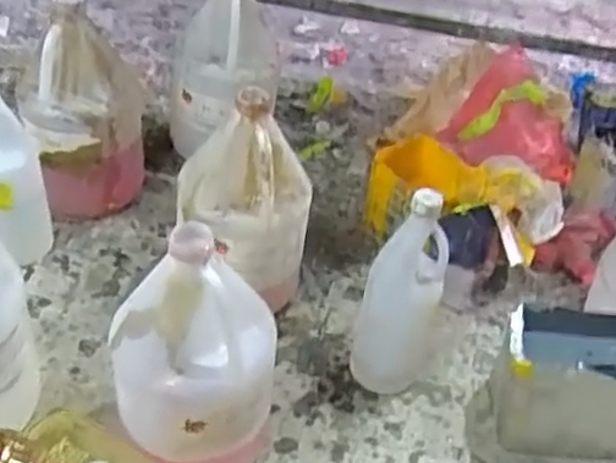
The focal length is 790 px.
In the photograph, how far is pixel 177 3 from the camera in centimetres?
150.6

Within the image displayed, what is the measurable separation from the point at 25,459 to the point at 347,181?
78.3cm

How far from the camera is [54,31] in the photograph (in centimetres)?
95.8

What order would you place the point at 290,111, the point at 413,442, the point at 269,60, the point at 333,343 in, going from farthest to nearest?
the point at 290,111 → the point at 269,60 → the point at 333,343 → the point at 413,442

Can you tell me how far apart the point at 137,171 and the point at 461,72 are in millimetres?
522

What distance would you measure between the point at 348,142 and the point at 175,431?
64.9 cm

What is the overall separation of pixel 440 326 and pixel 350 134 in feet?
1.296

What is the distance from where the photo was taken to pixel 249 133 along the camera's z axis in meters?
0.837

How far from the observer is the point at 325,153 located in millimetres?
1239

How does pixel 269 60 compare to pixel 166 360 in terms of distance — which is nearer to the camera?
pixel 166 360

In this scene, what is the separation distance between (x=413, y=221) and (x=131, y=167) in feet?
1.480

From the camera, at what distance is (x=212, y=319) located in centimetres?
69.6

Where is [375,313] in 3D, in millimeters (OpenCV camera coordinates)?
(73, 88, 845)

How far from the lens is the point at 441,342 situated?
0.990 meters

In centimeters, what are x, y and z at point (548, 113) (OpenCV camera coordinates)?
(37.6, -18.5, 122.4)

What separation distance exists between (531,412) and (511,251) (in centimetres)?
22.5

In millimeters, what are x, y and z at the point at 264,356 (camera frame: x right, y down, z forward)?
(-41, 119, 754)

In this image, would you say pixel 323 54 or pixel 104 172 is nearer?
pixel 104 172

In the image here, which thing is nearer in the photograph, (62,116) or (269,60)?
(62,116)

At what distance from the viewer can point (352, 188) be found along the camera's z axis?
1184mm

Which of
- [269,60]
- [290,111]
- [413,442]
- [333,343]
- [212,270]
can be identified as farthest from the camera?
[290,111]

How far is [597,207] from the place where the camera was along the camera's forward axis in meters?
1.113

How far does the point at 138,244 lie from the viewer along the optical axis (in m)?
1.061
